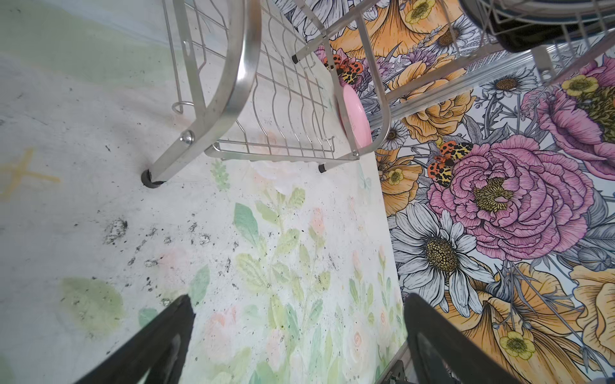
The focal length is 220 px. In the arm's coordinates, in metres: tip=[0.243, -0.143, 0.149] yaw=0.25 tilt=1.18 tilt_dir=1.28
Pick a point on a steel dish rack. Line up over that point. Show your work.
Steel dish rack: pixel (272, 114)
Spot straight below the gripper: (159, 305)
Error right in the image: about 0.103 m
Error up in the image: about 0.257 m
Image right, in the arm's axes = (cos(yaw), sin(yaw)) = (cos(0.25), sin(0.25)) = (0.969, 0.247)
Image up, in the arm's axes = (-sin(yaw), cos(yaw)) = (-0.247, 0.969)
Move = error right * image right + error up * image up = 0.103 * (0.969, 0.247) + 0.257 * (-0.247, 0.969) = (0.036, 0.274) m
Goal = tip + move = (0.243, -0.143) + (0.036, 0.274) = (0.279, 0.131) m
Length of the move = sqrt(0.036^2 + 0.274^2) = 0.276 m
Already lined up (within 0.02 m)? 0.276 >= 0.02, so no
